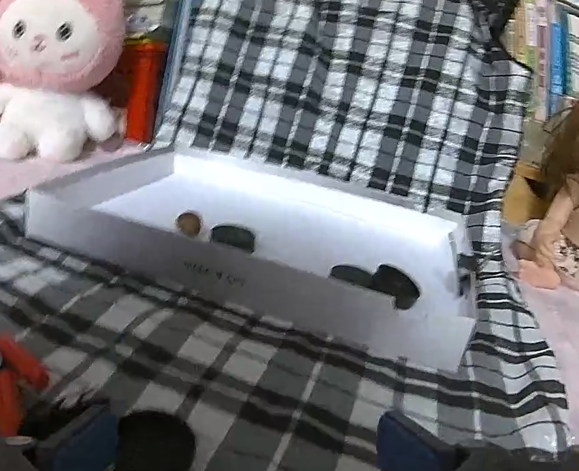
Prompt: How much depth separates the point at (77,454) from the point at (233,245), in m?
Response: 0.268 meters

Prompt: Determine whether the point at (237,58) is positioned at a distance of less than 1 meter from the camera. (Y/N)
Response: Y

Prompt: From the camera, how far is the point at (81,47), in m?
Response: 0.503 meters

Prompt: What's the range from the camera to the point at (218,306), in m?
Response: 0.289 meters

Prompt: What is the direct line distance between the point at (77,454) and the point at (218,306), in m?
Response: 0.198 meters

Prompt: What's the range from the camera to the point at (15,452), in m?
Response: 0.075 meters

